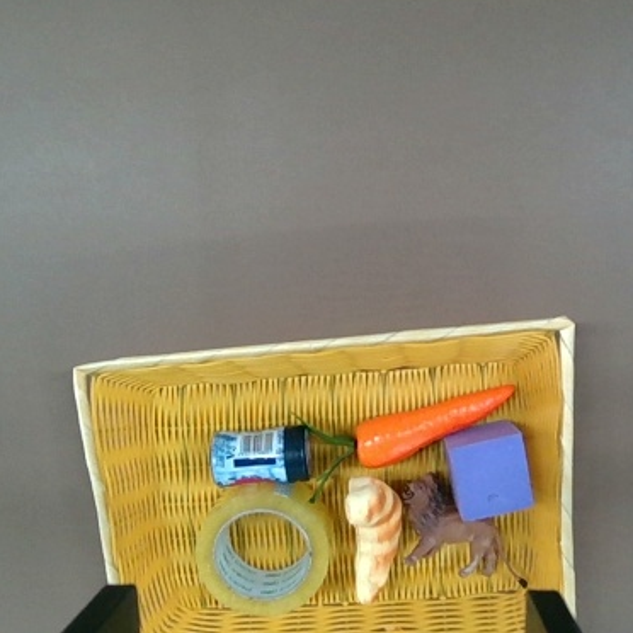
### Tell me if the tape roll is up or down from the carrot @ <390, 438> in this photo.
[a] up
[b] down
b

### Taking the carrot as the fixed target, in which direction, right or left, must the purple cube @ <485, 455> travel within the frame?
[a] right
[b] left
b

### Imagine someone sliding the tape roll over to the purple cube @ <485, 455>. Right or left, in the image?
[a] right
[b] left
a

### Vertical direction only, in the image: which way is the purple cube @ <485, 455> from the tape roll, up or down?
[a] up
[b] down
a

